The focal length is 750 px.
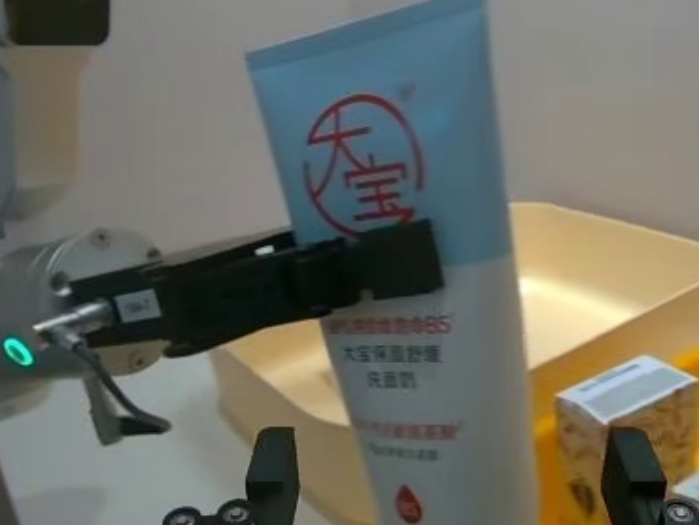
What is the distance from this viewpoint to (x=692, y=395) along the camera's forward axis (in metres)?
0.336

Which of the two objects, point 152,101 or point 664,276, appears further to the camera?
point 152,101

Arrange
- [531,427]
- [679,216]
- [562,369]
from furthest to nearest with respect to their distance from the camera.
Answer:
[679,216] → [562,369] → [531,427]

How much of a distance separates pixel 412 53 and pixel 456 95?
1.4cm

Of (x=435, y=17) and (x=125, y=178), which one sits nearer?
(x=435, y=17)

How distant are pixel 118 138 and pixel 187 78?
9.9 cm

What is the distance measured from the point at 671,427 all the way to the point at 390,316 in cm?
20.8

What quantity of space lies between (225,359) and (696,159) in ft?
1.235

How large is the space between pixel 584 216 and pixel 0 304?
0.494 meters

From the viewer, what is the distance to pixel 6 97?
0.274 m

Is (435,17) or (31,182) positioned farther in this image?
(31,182)

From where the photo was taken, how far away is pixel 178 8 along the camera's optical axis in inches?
31.77

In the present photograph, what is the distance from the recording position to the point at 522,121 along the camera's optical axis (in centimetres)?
70.4

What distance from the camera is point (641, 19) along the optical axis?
55.5 cm

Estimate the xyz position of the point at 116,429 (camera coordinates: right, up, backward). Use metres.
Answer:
(-0.092, -0.067, -0.298)

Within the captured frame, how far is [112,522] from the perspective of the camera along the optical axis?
1.508ft

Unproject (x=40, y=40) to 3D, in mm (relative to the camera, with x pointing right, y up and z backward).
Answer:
(-105, 75, -265)

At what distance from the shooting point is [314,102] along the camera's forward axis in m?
0.192

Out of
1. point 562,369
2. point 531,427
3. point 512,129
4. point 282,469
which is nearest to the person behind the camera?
point 282,469

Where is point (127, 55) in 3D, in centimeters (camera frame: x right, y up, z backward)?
(-22.6, 21.2, -79.4)

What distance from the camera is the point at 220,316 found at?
0.649ft

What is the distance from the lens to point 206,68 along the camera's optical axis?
835 millimetres

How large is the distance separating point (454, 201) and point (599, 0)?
480mm
